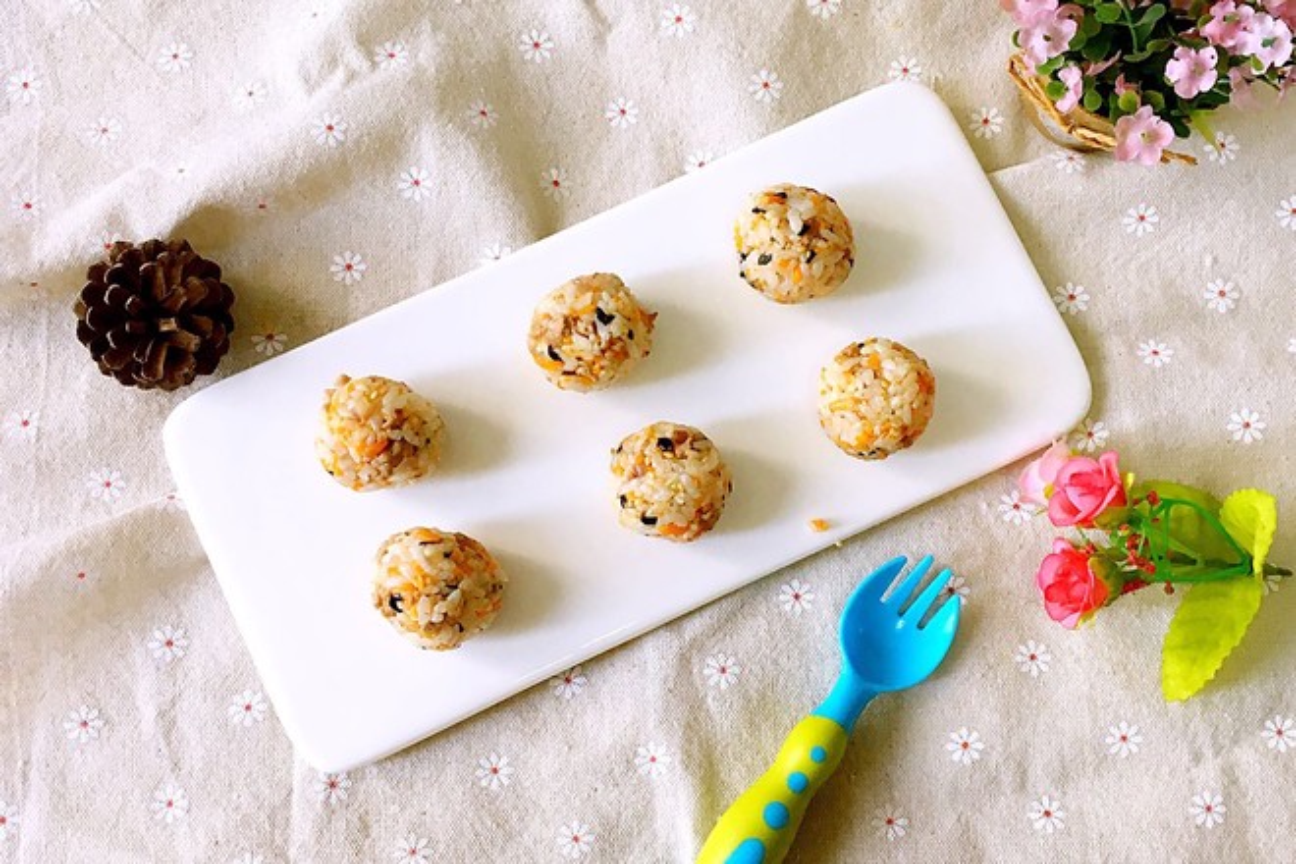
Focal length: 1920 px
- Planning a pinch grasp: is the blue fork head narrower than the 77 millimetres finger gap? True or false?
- True
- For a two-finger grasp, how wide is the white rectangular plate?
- Approximately 116 millimetres
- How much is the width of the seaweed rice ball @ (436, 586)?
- Approximately 36 millimetres
